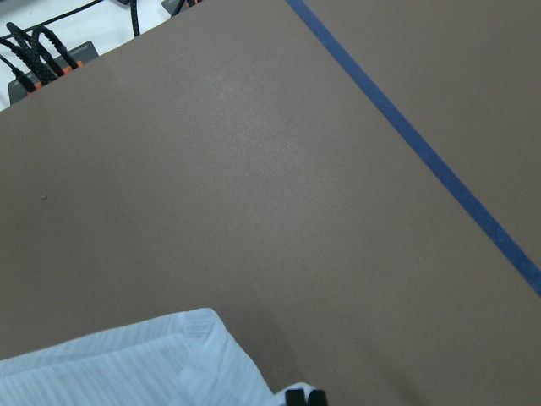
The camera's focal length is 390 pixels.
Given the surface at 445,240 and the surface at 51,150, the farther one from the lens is the surface at 51,150.
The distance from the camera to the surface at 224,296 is twenty-two centimetres.
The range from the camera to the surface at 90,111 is twenty-seven centimetres.
